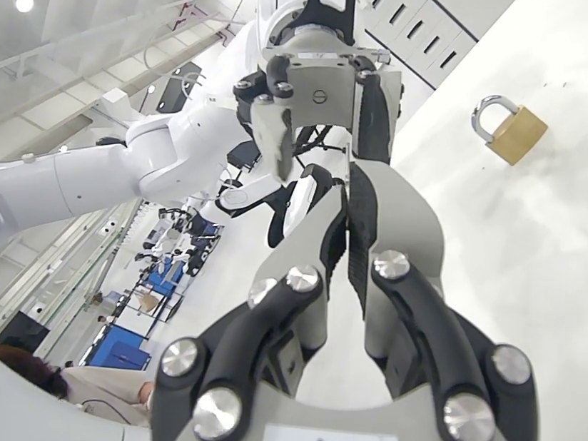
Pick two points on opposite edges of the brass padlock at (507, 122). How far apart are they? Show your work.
True span ~ 4.4 cm
Edges: (488, 147), (522, 105)
Span in pixels = sqrt((522 - 488)**2 + (147 - 105)**2) = 54 px
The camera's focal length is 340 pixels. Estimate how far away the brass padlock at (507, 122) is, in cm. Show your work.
Distance = focal length * true span / span in pixels = 340 * 4.4 / 54 = 27.7 cm
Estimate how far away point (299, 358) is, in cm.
8.3
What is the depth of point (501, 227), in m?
0.280
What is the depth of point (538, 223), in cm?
25.0
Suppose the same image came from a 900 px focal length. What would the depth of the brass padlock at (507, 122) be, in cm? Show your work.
Distance = focal length * true span / span in pixels = 900 * 4.4 / 54 = 73.3 cm
